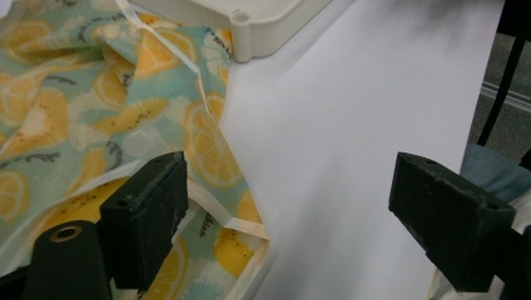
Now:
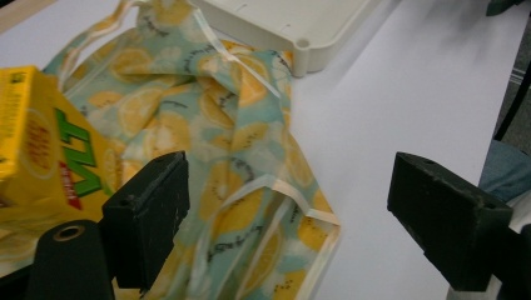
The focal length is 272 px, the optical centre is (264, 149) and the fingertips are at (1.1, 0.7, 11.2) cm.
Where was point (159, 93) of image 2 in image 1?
[51, 70]
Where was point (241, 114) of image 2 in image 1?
[134, 87]
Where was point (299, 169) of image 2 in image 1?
[214, 162]
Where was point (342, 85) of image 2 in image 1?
[293, 72]
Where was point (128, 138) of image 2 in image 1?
[8, 127]
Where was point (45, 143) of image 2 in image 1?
out of view
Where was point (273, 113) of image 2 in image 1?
[180, 87]
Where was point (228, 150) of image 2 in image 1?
[111, 134]
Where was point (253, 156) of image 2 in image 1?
[132, 138]
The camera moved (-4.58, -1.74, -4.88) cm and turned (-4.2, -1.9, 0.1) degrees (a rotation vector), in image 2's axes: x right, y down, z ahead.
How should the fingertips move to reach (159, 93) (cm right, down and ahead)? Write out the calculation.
Same point in image 1: (51, 70)
Lens distortion: small
Without the rotation = (51, 70) rotated by (4.2, 1.9, -0.1) degrees = (60, 51)
Parallax in x = 60 - 159 = -99 px
Pixels from centre = 60 - 264 = -204 px
Depth = (focal length * move right - pixels from centre * move ahead) / parallax = (272 * (-4.58) - (-204) * (-4.88)) / (-99) = (-1245.76 - 995.52) / (-99) = -2241.28 / (-99) = 22.6 cm
Right of the camera = (x - centre x) * depth / focal length = (159 - 264) * 22.6 / 272 = -8.7 cm
Down from the camera = (y - centre y) * depth / focal length = (93 - 149) * 22.6 / 272 = -4.7 cm
Offset = (right, down, depth) - fingertips = (-8.7, -4.7, 22.6) - (1.1, 0.7, 11.2) = (-9.8, -5.4, 11.4) cm
Between the fingers? no
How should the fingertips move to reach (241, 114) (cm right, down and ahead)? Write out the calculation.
Same point in image 1: (134, 87)
Lens distortion: small
Without the rotation = (134, 87) rotated by (4.2, 1.9, -0.1) degrees = (142, 67)
Parallax in x = 142 - 241 = -99 px
Pixels from centre = 142 - 264 = -122 px
Depth = (focal length * move right - pixels from centre * move ahead) / parallax = (272 * (-4.58) - (-122) * (-4.88)) / (-99) = (-1245.76 - 595.36) / (-99) = -1841.12 / (-99) = 18.6 cm
Right of the camera = (x - centre x) * depth / focal length = (241 - 264) * 18.6 / 272 = -1.6 cm
Down from the camera = (y - centre y) * depth / focal length = (114 - 149) * 18.6 / 272 = -2.4 cm
Offset = (right, down, depth) - fingertips = (-1.6, -2.4, 18.6) - (1.1, 0.7, 11.2) = (-2.7, -3.1, 7.4) cm
Between the fingers? no
